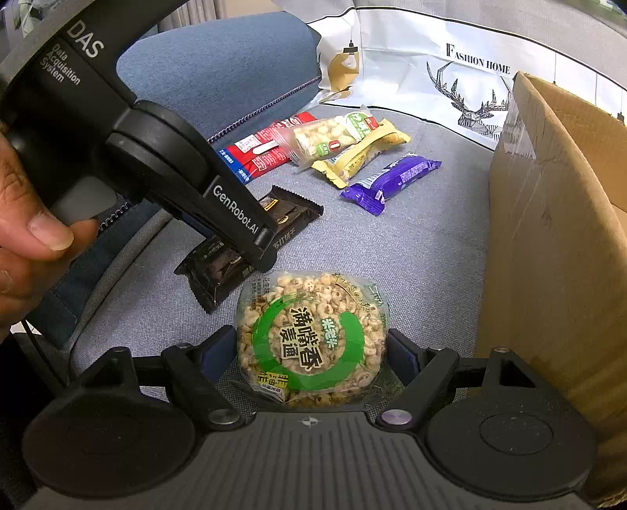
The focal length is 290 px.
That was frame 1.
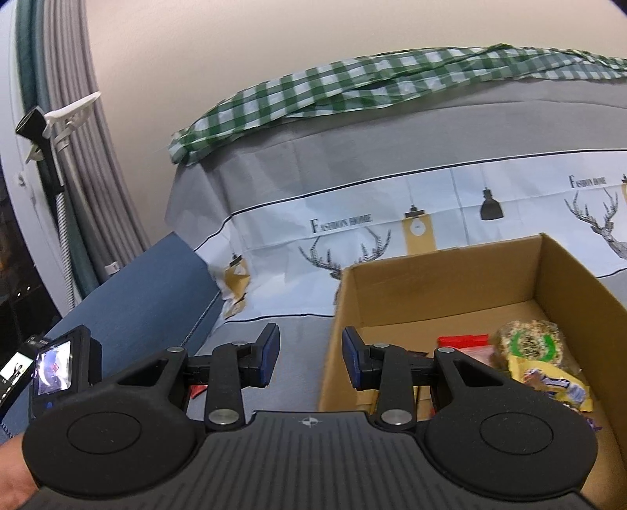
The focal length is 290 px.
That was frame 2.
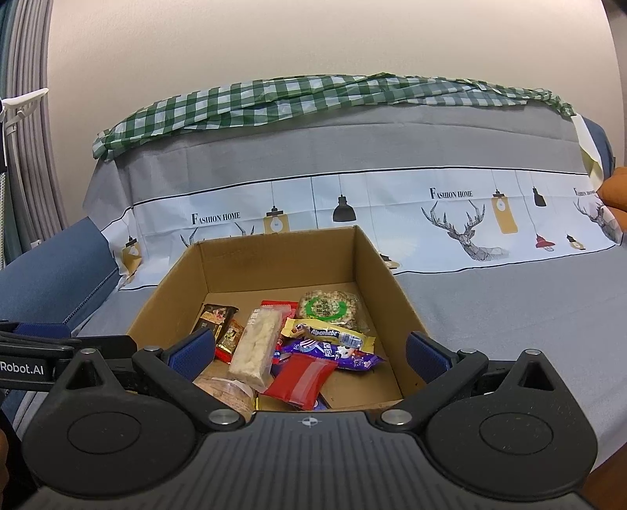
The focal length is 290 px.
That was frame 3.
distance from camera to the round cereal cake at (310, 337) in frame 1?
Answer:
116 mm
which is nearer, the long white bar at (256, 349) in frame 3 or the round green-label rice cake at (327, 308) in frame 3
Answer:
The long white bar
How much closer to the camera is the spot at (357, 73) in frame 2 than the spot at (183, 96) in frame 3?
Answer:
139 mm
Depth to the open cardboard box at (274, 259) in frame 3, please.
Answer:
484 mm
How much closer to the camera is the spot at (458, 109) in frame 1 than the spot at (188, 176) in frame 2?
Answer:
201 mm
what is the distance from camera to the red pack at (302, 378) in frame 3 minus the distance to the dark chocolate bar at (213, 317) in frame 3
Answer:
-131 mm
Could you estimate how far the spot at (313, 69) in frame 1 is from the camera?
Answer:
430 mm
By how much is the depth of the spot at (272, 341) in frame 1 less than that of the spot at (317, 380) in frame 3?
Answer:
154 mm
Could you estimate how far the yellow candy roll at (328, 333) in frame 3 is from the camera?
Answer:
342 mm
